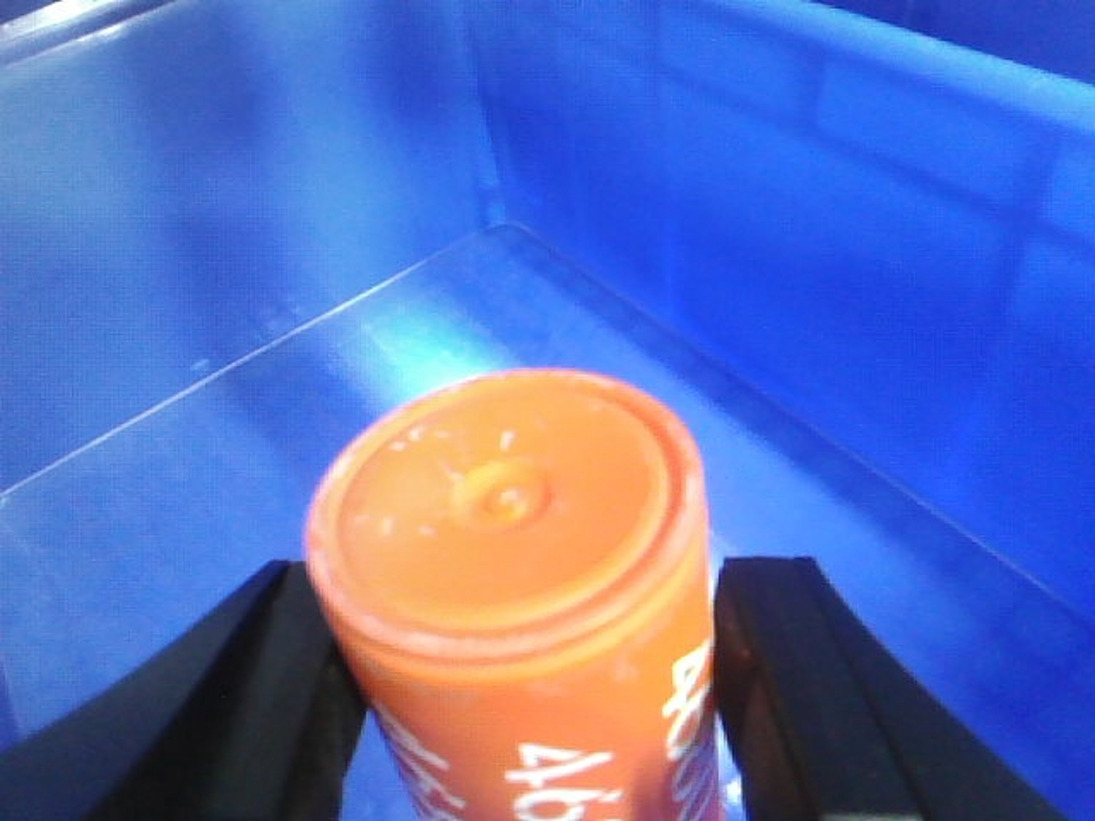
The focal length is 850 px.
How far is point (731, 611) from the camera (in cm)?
9.3
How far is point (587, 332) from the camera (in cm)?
39.4
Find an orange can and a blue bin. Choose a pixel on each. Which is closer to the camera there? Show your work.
Orange can: at (507, 534), depth: about 8.8 cm
Blue bin: at (799, 218), depth: about 28.1 cm
Compare the depths: 8.8 < 28.1
Closer: orange can
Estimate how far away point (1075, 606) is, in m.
0.273
